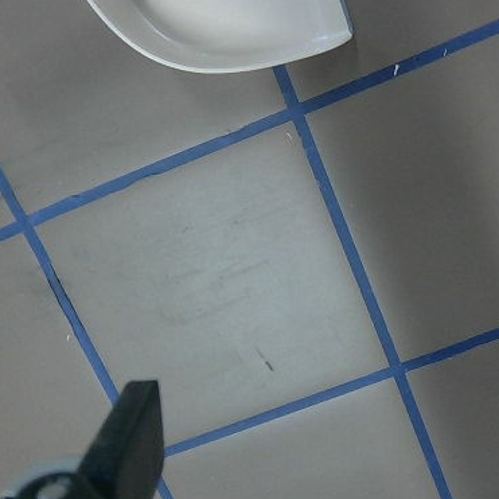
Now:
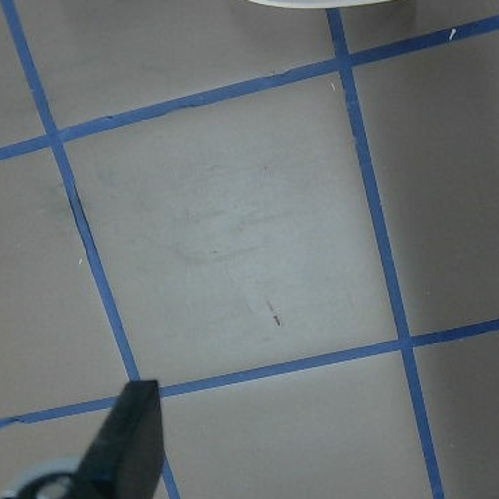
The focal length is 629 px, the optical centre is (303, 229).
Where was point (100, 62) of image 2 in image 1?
[58, 144]
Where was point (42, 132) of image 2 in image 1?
[11, 219]
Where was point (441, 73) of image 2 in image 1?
[391, 108]
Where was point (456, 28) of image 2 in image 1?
[399, 64]
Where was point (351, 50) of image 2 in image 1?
[301, 99]
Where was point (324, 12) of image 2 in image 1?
[270, 70]
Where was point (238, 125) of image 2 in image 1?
[203, 185]
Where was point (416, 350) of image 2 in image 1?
[408, 375]
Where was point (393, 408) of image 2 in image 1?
[395, 433]
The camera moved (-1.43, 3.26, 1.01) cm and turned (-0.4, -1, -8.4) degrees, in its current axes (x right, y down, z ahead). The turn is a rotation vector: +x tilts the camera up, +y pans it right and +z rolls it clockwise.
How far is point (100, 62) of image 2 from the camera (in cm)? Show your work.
In image 1: (58, 144)
Lens distortion: small
Without the rotation = (58, 144) rotated by (0.4, 1, 8.4) degrees = (85, 106)
Shift in y = 106 - 62 = 44 px
Pixels from centre = 106 - 229 = -123 px
Depth = (focal length * move down - pixels from centre * move ahead) / shift = (629 * 3.26 - (-123) * 1.01) / 44 = (2050.54 - (-124.23)) / 44 = 2174.77 / 44 = 49.4 cm
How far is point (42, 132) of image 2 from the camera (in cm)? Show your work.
In image 1: (11, 219)
Lens distortion: small
Without the rotation = (11, 219) rotated by (0.4, 1, 8.4) degrees = (29, 173)
Shift in y = 173 - 132 = 41 px
Pixels from centre = 173 - 229 = -56 px
Depth = (focal length * move down - pixels from centre * move ahead) / shift = (629 * 3.26 - (-56) * 1.01) / 41 = (2050.54 - (-56.56)) / 41 = 2107.1 / 41 = 51.4 cm
